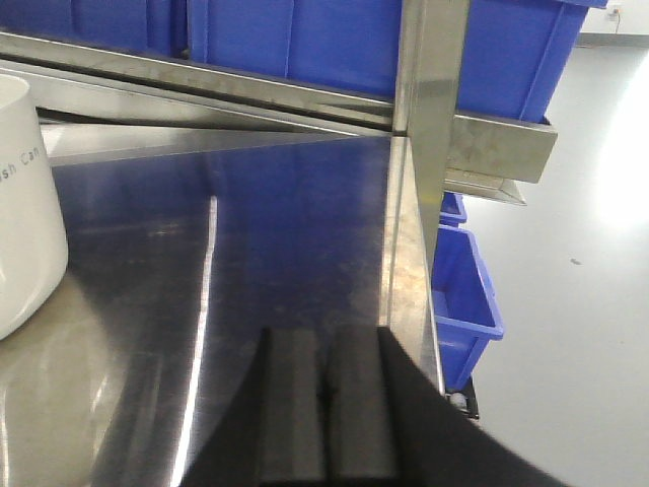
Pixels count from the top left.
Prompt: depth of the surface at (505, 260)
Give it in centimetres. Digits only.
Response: 187.8

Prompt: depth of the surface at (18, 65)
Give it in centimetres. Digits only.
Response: 60.5

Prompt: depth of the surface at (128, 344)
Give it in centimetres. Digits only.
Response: 27.5

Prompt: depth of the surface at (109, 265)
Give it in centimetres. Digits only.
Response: 33.7

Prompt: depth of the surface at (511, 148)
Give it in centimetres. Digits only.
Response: 61.5

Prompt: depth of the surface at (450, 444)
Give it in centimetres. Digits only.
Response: 7.2

